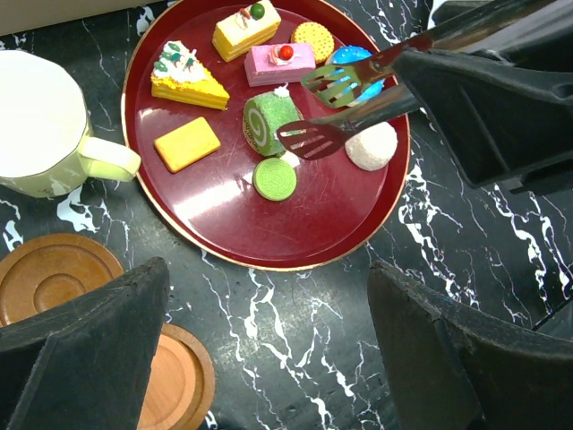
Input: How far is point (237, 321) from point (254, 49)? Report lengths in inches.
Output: 10 in.
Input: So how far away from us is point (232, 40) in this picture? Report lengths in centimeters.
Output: 37 cm.
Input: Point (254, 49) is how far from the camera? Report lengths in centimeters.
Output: 38 cm.
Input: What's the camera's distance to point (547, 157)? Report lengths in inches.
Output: 7 in.
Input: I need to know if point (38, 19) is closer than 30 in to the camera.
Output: Yes.
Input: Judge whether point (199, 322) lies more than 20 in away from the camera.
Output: No.
